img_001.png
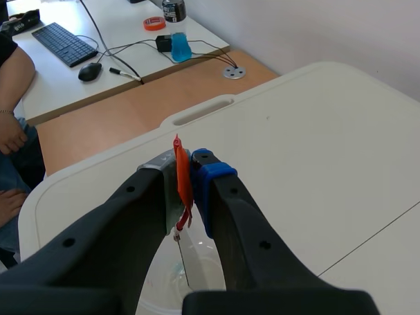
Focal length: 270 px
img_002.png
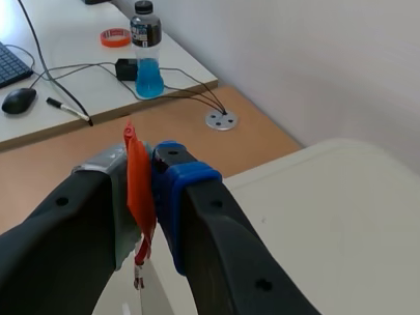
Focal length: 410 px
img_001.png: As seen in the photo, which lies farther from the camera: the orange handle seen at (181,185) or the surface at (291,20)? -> the surface at (291,20)
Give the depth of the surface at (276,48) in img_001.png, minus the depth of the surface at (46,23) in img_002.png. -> -459 millimetres
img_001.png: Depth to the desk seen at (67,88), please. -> 856 millimetres
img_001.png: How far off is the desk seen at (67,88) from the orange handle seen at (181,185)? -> 895 millimetres
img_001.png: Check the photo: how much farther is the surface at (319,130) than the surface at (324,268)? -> 115 millimetres
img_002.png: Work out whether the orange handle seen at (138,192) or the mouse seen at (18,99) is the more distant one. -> the mouse
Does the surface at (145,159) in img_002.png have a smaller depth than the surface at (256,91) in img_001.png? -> yes
